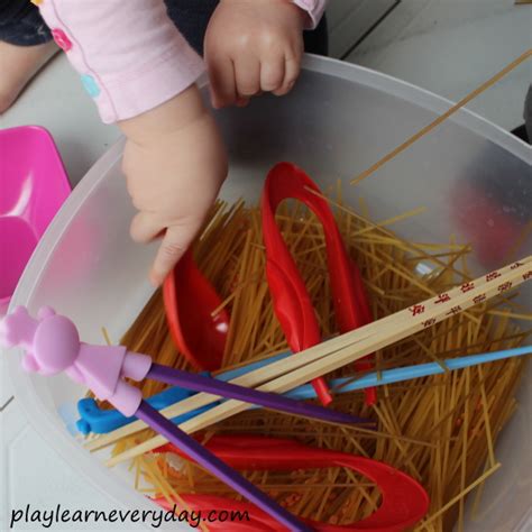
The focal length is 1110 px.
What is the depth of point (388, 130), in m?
0.67
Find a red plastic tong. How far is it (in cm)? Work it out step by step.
Location: (293, 282)
Edge pixels: (280, 163), (367, 403)
Span in the image = sqrt((367 - 280)^2 + (403 - 163)^2) = 255 px
Real span: about 14.5 cm
Distance = focal length * real span / span in the image = 1110 * 14.5 / 255 = 63.1 cm
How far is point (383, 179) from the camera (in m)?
0.70
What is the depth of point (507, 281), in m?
0.54
